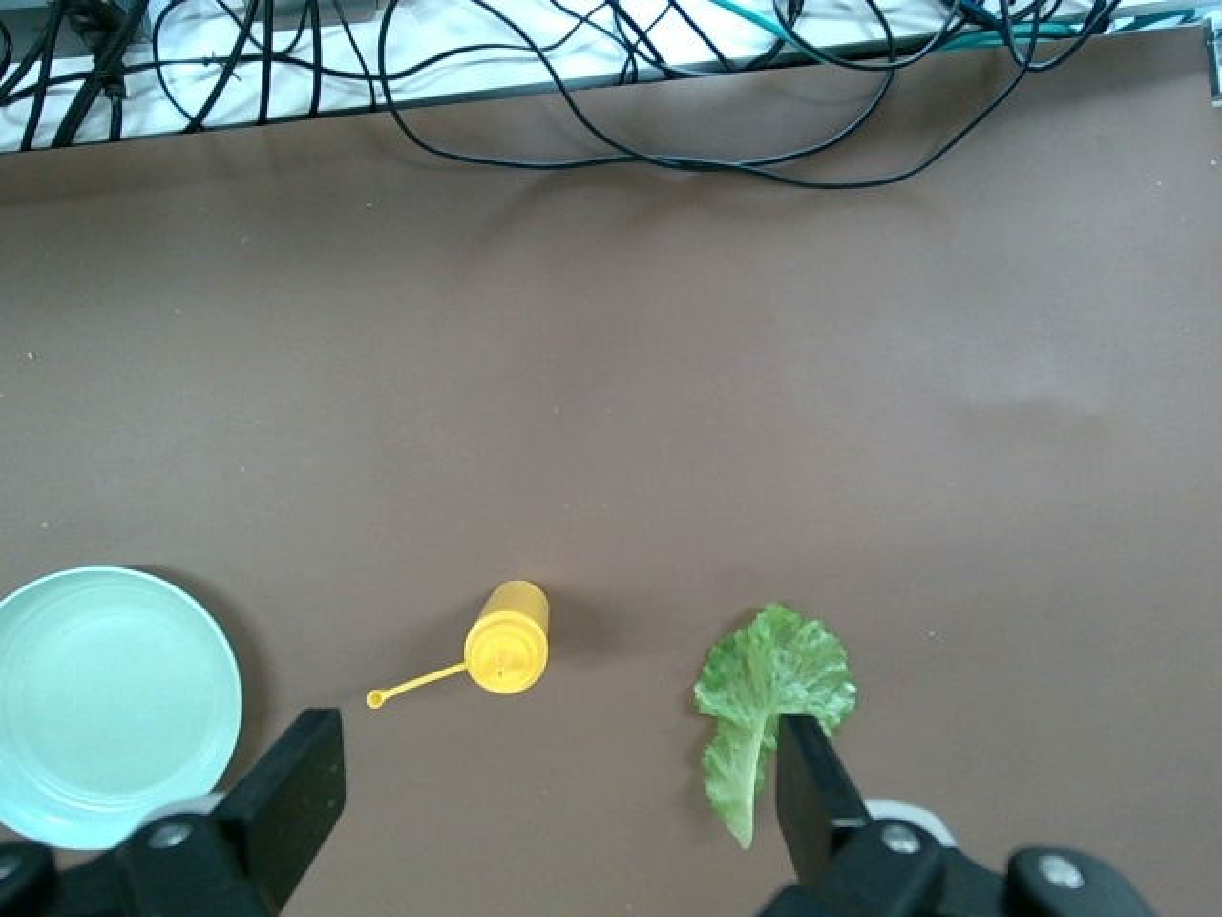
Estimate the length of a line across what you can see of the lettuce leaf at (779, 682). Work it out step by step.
Actual span ≈ 14.8 cm
Edges: (704, 781), (824, 625)
Span in the image = √((824 − 704)² + (781 − 625)²) = 197 px
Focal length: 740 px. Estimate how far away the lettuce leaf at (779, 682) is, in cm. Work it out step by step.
Distance = focal length × actual span ÷ span in the image = 740 × 14.8 ÷ 197 = 55.6 cm
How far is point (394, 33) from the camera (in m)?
0.57
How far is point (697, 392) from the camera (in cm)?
57.7
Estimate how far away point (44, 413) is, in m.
0.55
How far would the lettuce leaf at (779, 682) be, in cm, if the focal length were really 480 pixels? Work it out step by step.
Distance = focal length × actual span ÷ span in the image = 480 × 14.8 ÷ 197 = 36.1 cm
